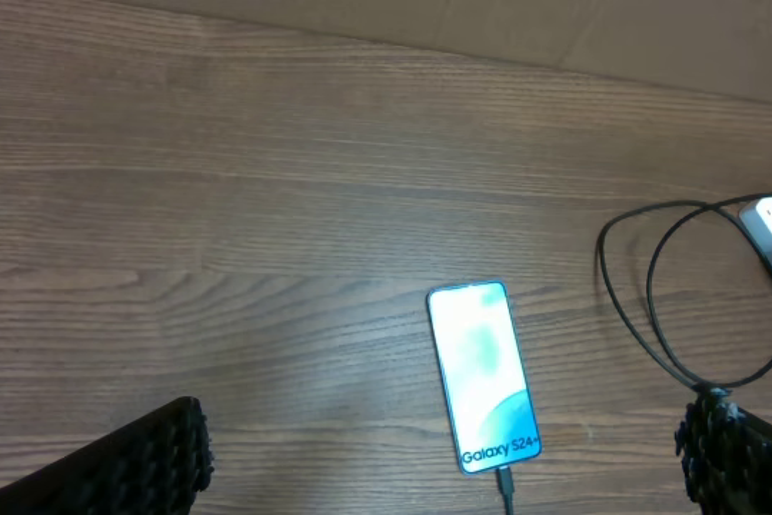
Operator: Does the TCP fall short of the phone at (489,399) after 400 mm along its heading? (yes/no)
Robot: No
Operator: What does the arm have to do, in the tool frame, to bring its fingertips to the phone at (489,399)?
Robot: Right by 50 mm, down by 214 mm and forward by 236 mm
